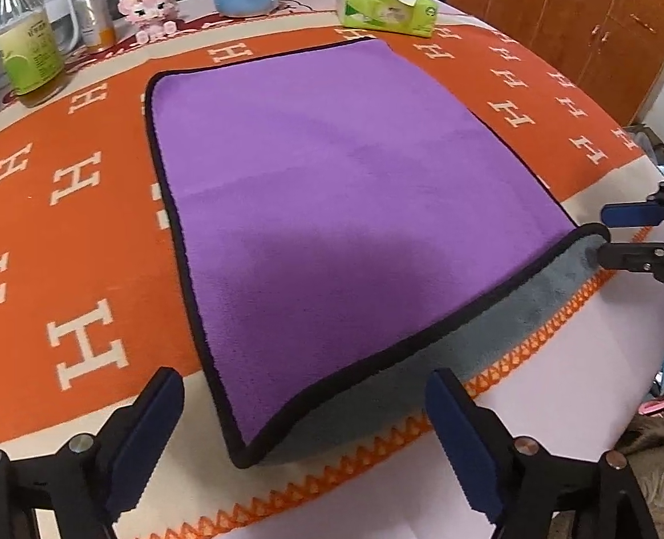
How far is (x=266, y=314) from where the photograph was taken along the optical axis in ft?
0.579

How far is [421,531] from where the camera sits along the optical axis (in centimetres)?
13.1

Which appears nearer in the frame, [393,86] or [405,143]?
[405,143]

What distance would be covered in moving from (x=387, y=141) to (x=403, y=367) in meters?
0.180

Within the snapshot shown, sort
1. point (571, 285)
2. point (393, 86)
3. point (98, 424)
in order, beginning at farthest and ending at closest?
point (393, 86)
point (571, 285)
point (98, 424)

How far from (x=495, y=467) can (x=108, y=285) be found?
20.8cm

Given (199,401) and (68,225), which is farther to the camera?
(68,225)

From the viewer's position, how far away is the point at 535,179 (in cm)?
26.6

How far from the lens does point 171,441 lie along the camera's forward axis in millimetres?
140

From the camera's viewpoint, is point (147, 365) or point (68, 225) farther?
point (68, 225)

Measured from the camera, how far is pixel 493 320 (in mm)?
177

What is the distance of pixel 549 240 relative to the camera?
0.750 feet

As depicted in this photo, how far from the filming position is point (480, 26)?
52.1 cm

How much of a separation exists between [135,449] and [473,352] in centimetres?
15.9

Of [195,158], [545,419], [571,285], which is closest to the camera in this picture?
[545,419]

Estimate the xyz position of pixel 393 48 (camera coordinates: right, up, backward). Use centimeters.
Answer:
(8.5, 28.2, -38.2)

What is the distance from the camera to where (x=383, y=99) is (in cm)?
29.5

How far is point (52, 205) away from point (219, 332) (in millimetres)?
183

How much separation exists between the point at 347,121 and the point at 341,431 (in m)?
0.230

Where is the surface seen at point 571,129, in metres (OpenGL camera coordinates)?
(0.311, 0.178, -0.346)

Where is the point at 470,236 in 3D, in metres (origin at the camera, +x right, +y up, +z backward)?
(0.092, 0.022, -0.220)

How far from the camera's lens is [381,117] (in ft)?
0.913

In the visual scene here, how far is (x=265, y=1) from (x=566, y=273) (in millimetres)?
516
